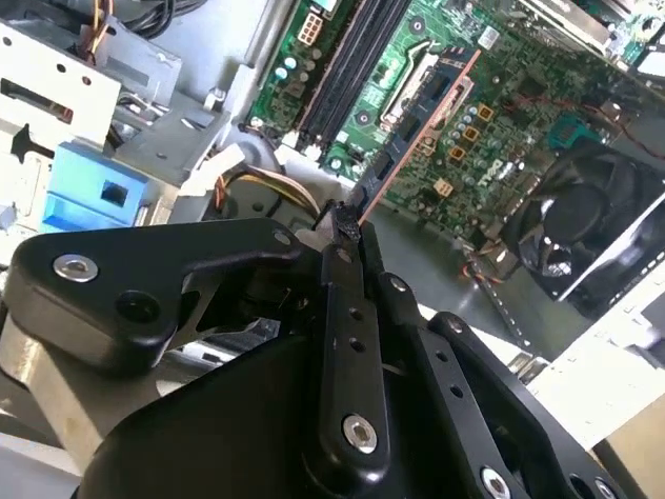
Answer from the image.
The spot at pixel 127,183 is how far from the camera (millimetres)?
189
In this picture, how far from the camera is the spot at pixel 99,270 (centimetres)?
7.1
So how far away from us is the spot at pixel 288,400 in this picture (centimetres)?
7.2
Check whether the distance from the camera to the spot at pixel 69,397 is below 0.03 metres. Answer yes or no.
No
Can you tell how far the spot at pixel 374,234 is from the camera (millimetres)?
149
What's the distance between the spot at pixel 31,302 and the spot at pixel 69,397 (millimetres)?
16
